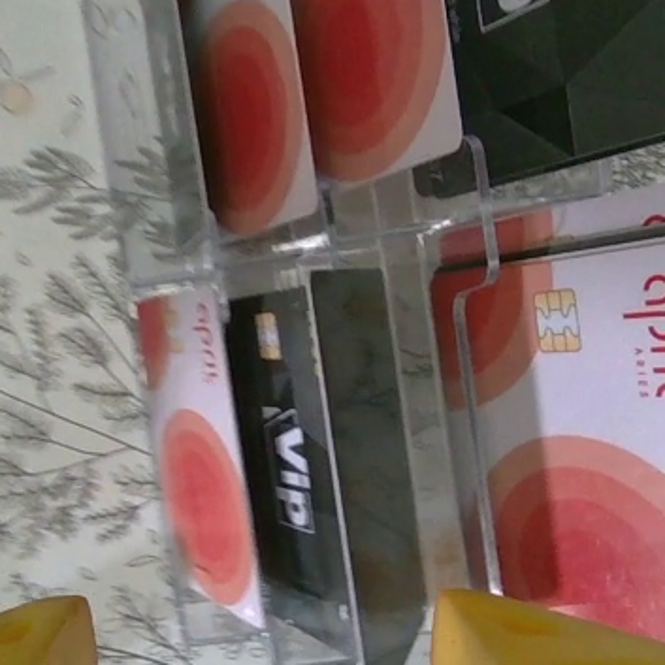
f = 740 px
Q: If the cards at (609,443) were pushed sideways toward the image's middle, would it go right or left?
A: left
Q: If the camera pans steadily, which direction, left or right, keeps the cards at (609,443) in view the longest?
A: right
